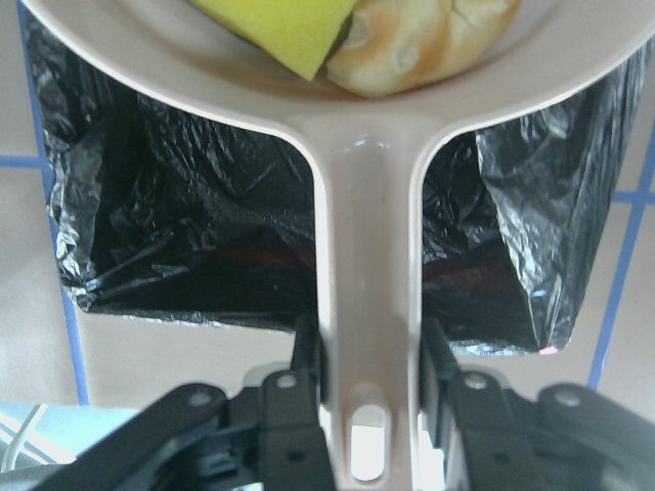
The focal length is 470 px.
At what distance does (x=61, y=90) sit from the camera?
30.5 centimetres

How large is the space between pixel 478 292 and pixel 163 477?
29.8 cm

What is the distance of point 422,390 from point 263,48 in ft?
0.390

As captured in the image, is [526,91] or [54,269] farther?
[54,269]

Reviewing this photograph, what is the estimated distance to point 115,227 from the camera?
13.72 inches

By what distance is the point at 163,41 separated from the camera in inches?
5.91

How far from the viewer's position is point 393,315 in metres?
0.137

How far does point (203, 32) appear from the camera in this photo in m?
0.159

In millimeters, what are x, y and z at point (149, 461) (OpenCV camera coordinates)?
(-33, 40, 86)

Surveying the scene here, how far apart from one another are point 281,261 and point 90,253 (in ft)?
0.459

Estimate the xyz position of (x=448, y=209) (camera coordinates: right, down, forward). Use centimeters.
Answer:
(8.6, -2.6, 35.0)

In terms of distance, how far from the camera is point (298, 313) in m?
0.373

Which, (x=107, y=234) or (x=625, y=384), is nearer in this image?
(x=107, y=234)

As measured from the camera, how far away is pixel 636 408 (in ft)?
1.462

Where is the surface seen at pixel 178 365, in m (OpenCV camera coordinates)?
(-0.142, 0.113, 0.438)

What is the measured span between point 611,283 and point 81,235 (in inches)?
16.95

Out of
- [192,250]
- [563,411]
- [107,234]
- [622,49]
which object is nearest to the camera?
[563,411]

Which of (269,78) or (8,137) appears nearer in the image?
(269,78)

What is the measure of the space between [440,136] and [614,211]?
1.094 ft

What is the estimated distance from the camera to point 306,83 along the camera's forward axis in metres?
0.162

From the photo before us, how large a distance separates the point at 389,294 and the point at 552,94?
0.227 ft

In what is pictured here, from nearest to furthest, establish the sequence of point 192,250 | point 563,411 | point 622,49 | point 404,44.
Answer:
point 563,411 < point 622,49 < point 404,44 < point 192,250

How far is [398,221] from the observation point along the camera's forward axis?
5.24 inches
